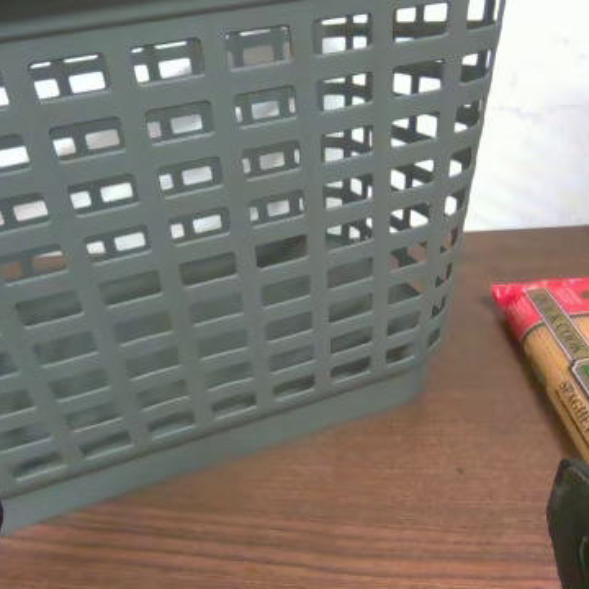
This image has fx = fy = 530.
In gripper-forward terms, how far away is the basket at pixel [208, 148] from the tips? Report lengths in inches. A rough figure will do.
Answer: About 6 in.
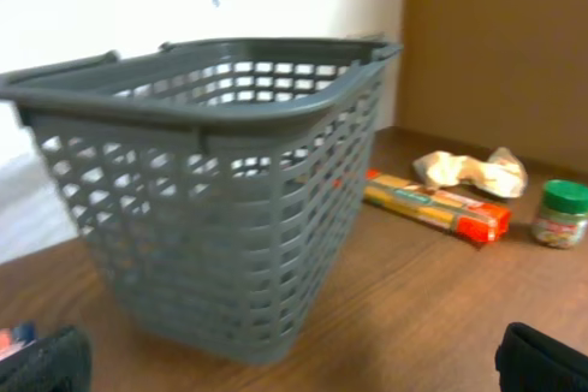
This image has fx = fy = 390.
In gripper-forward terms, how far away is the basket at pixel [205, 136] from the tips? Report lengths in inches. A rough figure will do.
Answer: About 7 in.
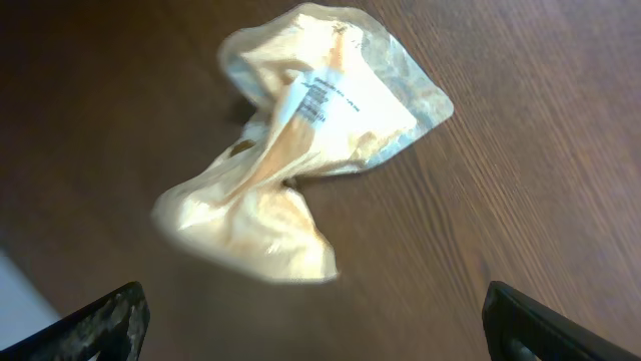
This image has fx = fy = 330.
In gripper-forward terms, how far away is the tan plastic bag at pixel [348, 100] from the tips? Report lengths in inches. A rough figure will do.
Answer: About 4 in.
